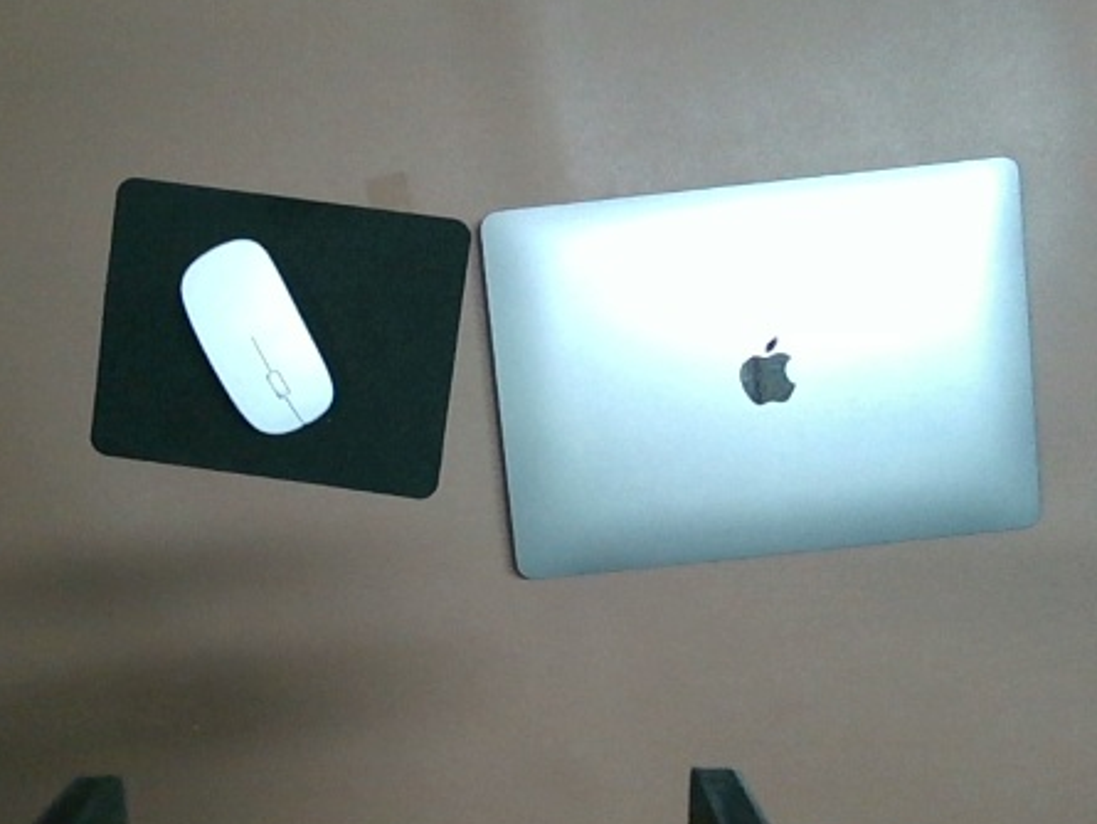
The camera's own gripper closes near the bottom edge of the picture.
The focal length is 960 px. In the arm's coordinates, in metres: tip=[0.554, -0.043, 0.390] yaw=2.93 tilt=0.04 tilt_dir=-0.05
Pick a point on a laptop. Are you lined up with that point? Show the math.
Laptop: at (753, 371)
Going straight down, the gripper lands at: (482, 475)
Gap right in the picture ≈ 0.155 m
Gap up in the picture ≈ 0.058 m
Picture right, in the arm's axes = (cos(yaw), sin(yaw)) = (cos(2.93), sin(2.93)) = (-0.978, 0.210)
Picture up, in the arm's axes = (-sin(yaw), cos(yaw)) = (-0.210, -0.978)
Move = gap right * picture right + gap up * picture up = 0.155 * (-0.978, 0.210) + 0.058 * (-0.210, -0.978) = (-0.164, -0.024) m
New position = tip + move = (0.554, -0.043) + (-0.164, -0.024) = (0.390, -0.067) m
Length of the move = sqrt((-0.164)^2 + (-0.024)^2) = 0.166 m
Lined up (within 0.02 m)? 0.166 >= 0.02, so no
